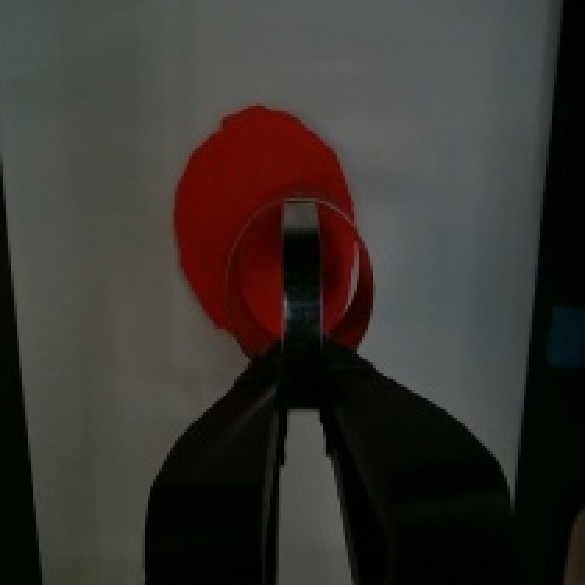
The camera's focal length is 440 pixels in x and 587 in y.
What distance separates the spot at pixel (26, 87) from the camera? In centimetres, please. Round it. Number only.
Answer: 21
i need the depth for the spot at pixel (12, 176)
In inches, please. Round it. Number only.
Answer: 8
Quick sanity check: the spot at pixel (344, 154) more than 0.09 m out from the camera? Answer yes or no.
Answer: Yes
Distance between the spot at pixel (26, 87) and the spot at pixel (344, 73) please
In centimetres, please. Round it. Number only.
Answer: 15
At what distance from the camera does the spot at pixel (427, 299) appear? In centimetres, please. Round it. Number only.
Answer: 22
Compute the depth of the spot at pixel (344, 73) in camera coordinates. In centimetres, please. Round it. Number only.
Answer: 21
